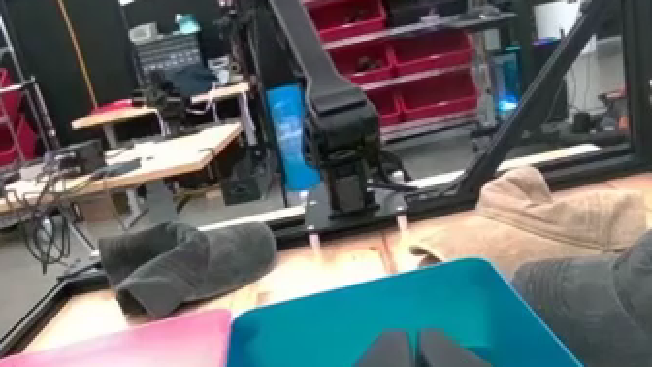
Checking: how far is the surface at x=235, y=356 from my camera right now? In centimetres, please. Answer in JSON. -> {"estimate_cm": 41.5}
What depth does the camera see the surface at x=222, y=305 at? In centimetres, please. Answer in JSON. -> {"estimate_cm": 66.0}
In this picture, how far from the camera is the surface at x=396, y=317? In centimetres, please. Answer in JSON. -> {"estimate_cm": 44.2}
